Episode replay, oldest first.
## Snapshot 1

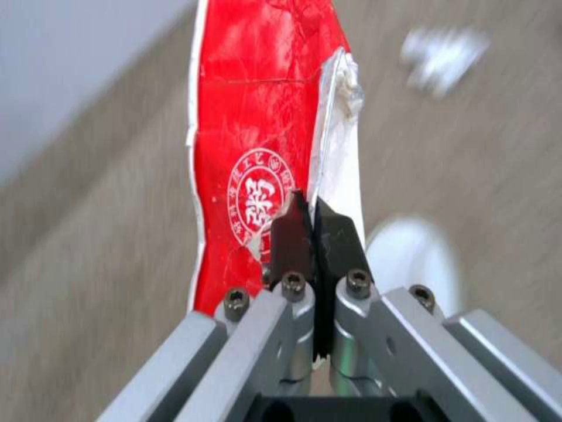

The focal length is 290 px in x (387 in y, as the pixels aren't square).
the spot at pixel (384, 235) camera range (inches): 12.2
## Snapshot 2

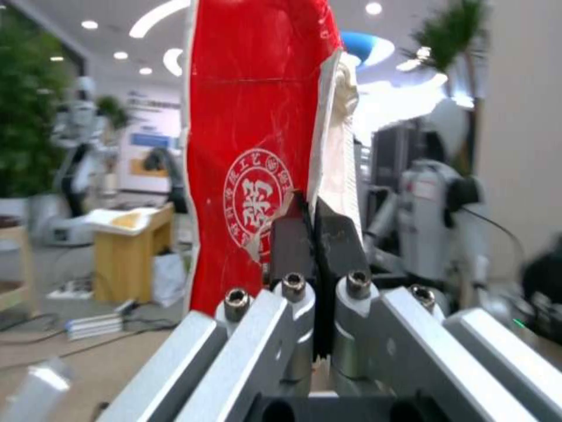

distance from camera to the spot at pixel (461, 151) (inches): 48.4
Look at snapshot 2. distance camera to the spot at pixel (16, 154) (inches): 78.5
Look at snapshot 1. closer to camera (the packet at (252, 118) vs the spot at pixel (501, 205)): packet at (252, 118)
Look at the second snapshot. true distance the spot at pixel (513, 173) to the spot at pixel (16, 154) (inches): 127.6
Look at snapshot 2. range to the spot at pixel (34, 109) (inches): 83.0
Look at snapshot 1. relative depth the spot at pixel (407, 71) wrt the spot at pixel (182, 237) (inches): 2.5
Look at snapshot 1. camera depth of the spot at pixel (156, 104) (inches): 19.8
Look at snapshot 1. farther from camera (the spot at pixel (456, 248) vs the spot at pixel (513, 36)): spot at pixel (513, 36)
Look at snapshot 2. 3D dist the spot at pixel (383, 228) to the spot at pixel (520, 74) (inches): 41.8
